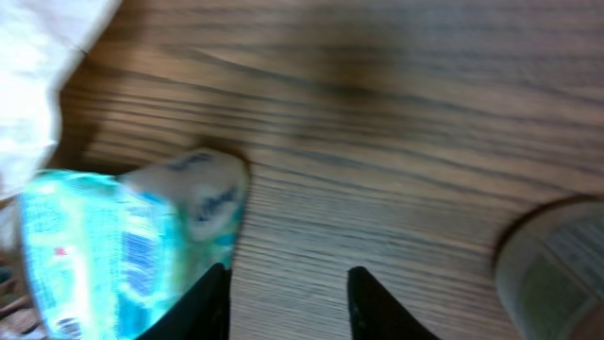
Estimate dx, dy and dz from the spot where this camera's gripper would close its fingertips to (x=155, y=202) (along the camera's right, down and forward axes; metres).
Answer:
(-0.046, -0.024, 0.003)

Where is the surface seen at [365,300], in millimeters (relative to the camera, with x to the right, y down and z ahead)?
(16, 31, 72)

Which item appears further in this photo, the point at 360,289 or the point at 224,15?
the point at 224,15

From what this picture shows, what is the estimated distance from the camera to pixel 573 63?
0.11 metres

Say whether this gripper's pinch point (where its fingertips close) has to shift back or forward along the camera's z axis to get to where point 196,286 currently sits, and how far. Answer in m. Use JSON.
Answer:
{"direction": "back", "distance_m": 0.018}

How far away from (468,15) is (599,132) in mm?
67

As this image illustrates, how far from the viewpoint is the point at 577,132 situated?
0.12 meters

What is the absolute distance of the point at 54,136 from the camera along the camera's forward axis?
124 mm

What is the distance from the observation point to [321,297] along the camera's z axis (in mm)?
162

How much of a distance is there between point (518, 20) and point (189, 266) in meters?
0.15

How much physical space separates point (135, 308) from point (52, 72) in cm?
9.4

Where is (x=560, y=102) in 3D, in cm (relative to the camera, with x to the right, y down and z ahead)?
(9.7, -2.5, 11.3)

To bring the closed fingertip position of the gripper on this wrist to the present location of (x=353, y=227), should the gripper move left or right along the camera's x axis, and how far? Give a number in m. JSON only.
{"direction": "right", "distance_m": 0.026}

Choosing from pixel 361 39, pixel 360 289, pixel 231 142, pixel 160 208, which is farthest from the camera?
pixel 231 142

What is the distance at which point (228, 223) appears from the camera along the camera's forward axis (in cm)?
13.3

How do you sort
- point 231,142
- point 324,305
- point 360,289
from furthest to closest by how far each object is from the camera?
point 324,305
point 231,142
point 360,289

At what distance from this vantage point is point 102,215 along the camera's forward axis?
135 mm

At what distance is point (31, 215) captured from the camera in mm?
144

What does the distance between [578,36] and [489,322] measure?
0.422 ft

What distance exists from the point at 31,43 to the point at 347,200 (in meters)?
0.14

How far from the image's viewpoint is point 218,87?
13.5 cm

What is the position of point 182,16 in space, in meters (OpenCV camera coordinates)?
(-0.049, -0.064, 0.128)

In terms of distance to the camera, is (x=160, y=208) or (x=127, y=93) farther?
(x=127, y=93)

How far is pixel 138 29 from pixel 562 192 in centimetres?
19.1

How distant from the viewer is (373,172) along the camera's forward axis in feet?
0.44

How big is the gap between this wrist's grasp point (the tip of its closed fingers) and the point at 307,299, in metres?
0.08

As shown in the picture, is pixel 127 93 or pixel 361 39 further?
pixel 127 93
